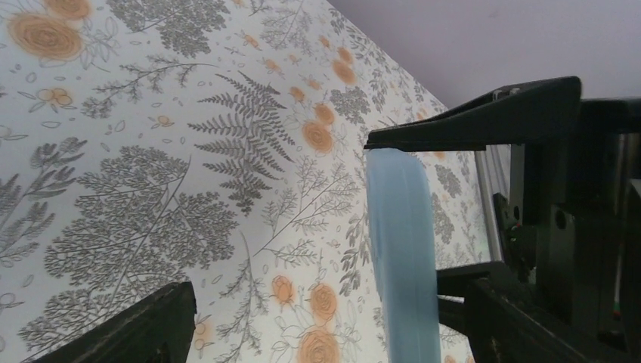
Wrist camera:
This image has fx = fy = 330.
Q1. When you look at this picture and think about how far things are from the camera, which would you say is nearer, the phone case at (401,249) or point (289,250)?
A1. The phone case at (401,249)

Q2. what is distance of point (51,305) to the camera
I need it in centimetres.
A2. About 17.0cm

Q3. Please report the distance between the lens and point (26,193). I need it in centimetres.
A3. About 18.5cm

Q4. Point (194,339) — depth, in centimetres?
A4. About 8.5cm

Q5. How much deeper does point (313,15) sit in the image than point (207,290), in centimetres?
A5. About 26.2cm

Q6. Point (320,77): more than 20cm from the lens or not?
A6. Yes

